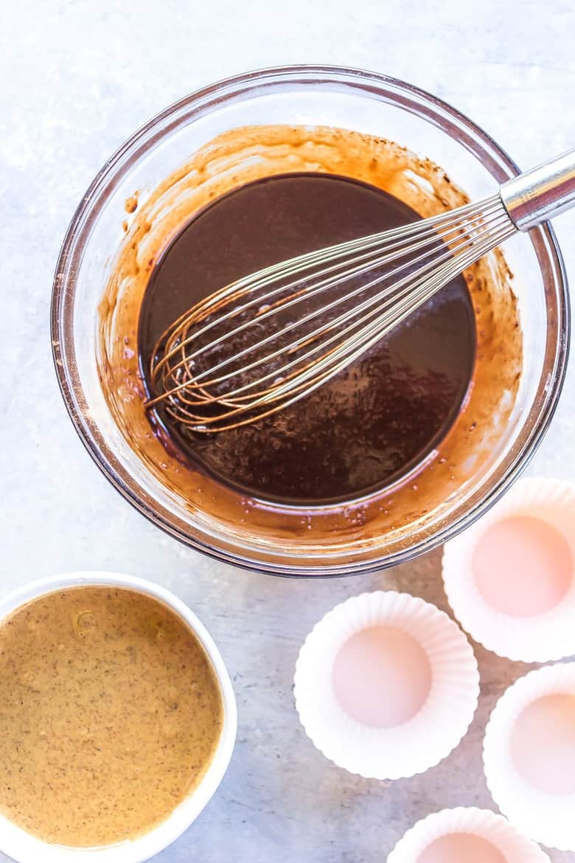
### Depth estimate for the melted chocolate, please. In mm, please. Just the number.
468

### Depth estimate for the pink silicone cupcake liner @ column 398, row 735, please. In mm, please. Just the number.
502

### Depth estimate for the surface at column 360, row 721, please. In mm, please. Just the number.
507

### Depth estimate for the surface at column 328, row 694, please. In mm, please. Just the number.
506

### Depth estimate for the surface at column 543, row 695, please. In mm, please. Just the number.
509

### Depth estimate for the surface at column 482, row 153, please. In mm, please. Just the number.
444

### Kindly provide the distance between the melted chocolate @ column 350, row 404 and the pink silicone cupcake liner @ column 398, row 735. In mm, please. Just the number.
134

### Compute the norm of the vector from the surface at column 482, row 153 to the surface at column 360, row 721. In mm, please. Just the number.
223

